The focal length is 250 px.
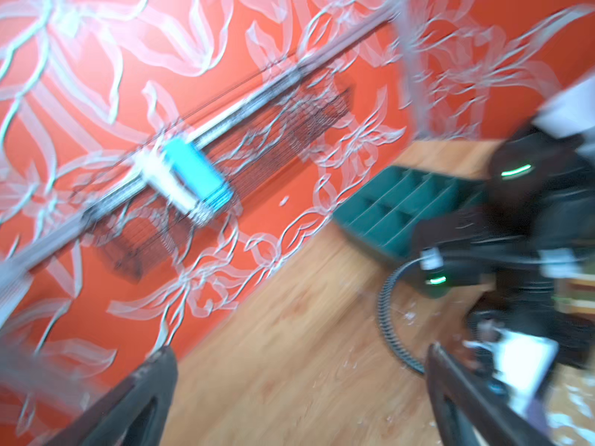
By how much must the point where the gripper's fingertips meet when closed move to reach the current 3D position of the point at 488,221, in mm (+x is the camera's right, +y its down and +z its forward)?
(183, -49, 142)

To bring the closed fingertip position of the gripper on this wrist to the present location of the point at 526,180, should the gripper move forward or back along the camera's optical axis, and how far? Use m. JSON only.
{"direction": "forward", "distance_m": 0.096}

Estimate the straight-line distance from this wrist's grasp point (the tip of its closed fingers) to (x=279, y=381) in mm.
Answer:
455

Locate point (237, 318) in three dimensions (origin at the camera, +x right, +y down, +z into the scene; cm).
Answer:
(-15.8, 23.3, 66.5)

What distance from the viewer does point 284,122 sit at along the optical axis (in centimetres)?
65.1

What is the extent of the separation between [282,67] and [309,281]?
1.634 feet

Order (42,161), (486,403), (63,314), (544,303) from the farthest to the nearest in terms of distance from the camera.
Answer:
(63,314)
(42,161)
(544,303)
(486,403)

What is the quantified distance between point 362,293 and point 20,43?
28.23 inches

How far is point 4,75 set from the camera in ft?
1.266

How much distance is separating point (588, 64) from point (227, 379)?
99.1cm

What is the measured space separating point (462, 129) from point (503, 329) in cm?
75.9

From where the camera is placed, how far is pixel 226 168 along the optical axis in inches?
24.01

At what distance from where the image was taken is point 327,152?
2.465 ft

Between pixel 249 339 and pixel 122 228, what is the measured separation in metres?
0.361

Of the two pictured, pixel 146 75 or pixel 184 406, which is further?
pixel 184 406

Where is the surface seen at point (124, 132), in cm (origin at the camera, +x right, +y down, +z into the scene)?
(-33.9, -16.6, 48.5)

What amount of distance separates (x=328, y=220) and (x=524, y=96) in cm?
59.2

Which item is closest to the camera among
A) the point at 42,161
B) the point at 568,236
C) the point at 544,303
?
the point at 568,236

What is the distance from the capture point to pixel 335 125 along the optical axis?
0.740 metres

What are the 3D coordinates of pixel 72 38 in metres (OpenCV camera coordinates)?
(-0.380, -0.292, 0.413)

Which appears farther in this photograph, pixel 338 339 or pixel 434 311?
pixel 338 339

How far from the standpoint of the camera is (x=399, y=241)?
0.517 metres

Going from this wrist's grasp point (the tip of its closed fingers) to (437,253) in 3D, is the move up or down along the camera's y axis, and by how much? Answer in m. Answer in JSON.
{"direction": "up", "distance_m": 0.020}

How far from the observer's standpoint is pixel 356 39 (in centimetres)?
69.1

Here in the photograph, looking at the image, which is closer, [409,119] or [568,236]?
[568,236]

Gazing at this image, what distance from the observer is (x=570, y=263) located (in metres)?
0.204

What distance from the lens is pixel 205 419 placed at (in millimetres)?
504
